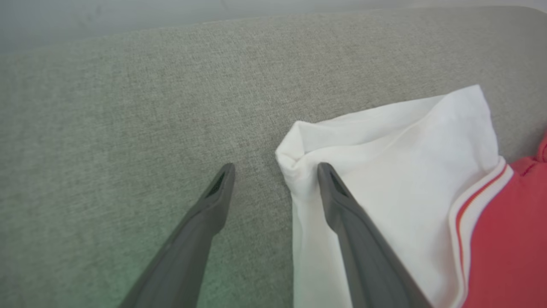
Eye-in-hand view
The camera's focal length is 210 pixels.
Give me the depth of point (401, 64). Use cm. -> The estimated depth of point (401, 64) from the camera is 18.7 cm.
Compute the norm of the vector from point (401, 64) to point (119, 91). Use cm. -> The distance separating point (401, 64) and point (119, 91) is roughly 21.7 cm.
Is it the case that point (391, 119) is closer to the camera than point (210, 141)? Reply YES or NO. -> NO.
Give me the depth of point (333, 185). Use cm. -> In camera coordinates, point (333, 185) has a depth of 8.6 cm.
